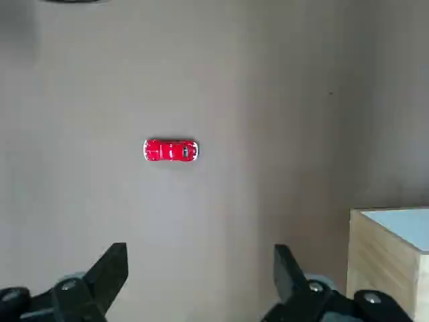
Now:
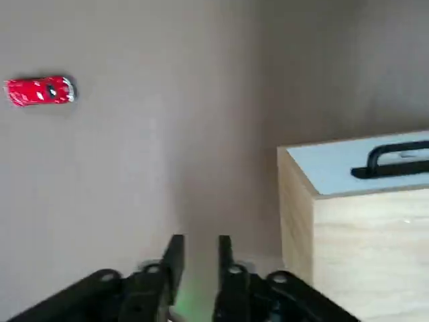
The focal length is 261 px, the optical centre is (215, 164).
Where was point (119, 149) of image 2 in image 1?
[223, 202]
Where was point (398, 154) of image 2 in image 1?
out of view
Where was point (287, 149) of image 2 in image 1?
[363, 213]
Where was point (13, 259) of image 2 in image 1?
hidden
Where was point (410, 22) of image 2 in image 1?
out of view
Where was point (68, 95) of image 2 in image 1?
[194, 155]
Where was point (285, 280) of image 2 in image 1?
on the gripper
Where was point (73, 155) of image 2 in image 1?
[182, 203]
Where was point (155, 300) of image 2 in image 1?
on the gripper
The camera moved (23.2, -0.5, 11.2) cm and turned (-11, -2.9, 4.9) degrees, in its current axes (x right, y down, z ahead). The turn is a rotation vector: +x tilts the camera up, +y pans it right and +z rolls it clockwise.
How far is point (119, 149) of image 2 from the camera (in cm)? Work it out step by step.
In image 1: (223, 202)
Lens distortion: small
Without the rotation = (223, 202) rotated by (11, 2.9, -4.9) degrees = (237, 150)
Shift in x = 237 - 119 = 118 px
Pixels from centre = 237 - 215 = 22 px
Depth = (focal length * move right - pixels from centre * move ahead) / shift = (261 * 23.2 - 22 * 11.2) / 118 = (6055.2 - 246.4) / 118 = 5808.8 / 118 = 49.2 cm
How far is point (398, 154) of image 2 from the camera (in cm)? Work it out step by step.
In image 1: out of view, so can't triangulate
Depth by eye ≈ 35.3 cm
